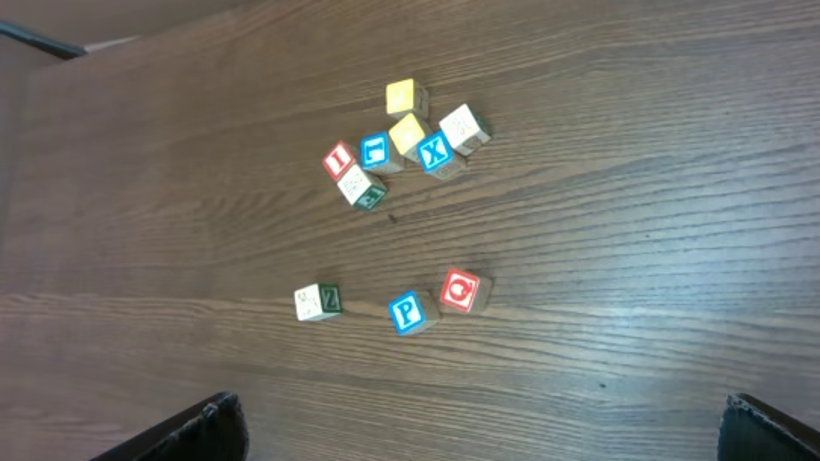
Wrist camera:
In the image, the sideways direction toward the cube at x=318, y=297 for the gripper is left.
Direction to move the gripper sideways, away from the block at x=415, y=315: right.
